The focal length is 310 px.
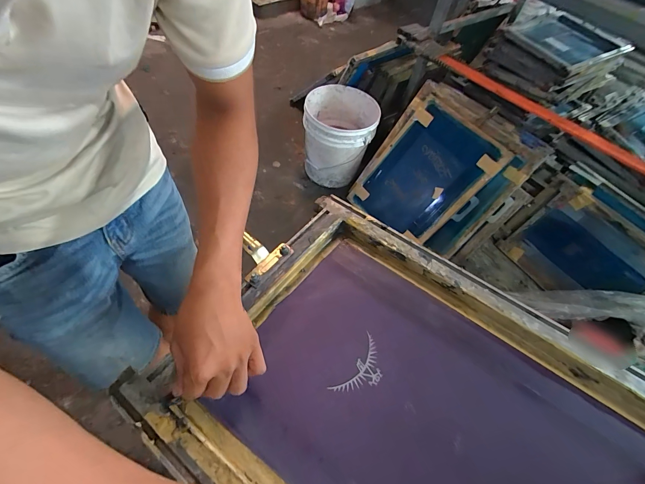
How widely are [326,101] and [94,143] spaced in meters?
1.27

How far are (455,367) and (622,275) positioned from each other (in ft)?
4.30

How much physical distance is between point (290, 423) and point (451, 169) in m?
1.14

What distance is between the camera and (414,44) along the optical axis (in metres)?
1.27

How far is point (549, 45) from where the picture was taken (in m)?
1.46

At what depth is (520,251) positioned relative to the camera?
1.41m

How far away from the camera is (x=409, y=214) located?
1.34 m

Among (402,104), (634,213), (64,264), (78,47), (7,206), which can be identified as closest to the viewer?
(78,47)

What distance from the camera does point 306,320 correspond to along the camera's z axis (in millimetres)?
453

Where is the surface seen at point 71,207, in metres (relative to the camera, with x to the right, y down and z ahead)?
(-0.320, -0.045, 0.399)

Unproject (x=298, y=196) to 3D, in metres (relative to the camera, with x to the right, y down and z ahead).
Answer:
(-0.117, -0.219, 1.519)

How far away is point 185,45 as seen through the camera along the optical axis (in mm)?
279

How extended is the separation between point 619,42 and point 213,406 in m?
2.14

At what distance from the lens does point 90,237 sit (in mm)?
436

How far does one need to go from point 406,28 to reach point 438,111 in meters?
0.40

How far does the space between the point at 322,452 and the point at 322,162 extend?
120.2 centimetres

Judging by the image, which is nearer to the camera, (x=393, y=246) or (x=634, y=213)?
(x=393, y=246)

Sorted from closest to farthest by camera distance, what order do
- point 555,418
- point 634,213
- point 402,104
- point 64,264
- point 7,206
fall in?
point 7,206, point 555,418, point 64,264, point 634,213, point 402,104

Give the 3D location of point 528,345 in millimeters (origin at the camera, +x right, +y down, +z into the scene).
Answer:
(289, 145, 438)

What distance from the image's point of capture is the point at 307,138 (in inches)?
55.52

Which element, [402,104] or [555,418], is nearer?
[555,418]

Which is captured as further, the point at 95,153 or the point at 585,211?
the point at 585,211

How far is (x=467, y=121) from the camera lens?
1.25 m
